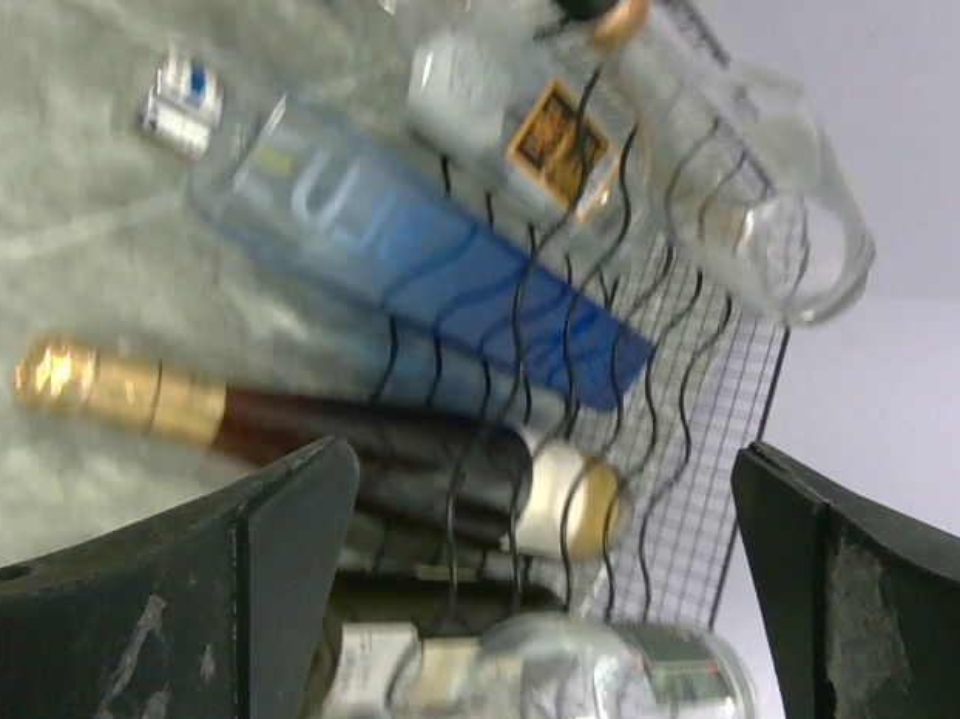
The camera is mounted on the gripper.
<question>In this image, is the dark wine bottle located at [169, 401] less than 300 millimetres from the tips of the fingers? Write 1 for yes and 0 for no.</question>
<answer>1</answer>
